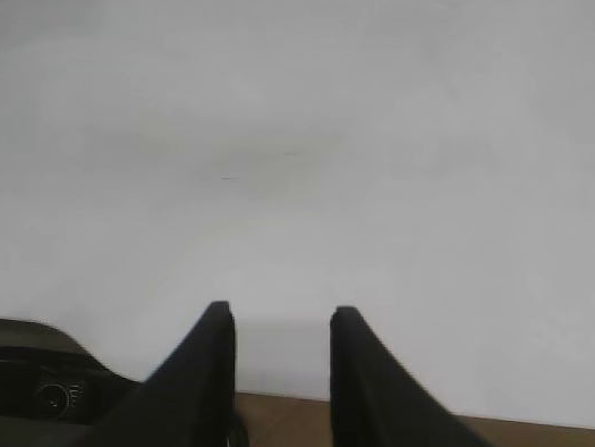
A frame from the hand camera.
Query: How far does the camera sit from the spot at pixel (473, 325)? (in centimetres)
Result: Depth: 29.9 cm.
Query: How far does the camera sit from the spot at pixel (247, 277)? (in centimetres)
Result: Depth: 30.2 cm.
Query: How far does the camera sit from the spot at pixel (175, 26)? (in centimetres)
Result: Depth: 32.9 cm.
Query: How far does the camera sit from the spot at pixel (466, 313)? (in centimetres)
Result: Depth: 30.0 cm.
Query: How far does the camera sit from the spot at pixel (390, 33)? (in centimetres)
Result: Depth: 33.0 cm.
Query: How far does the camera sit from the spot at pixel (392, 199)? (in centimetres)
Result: Depth: 31.1 cm.
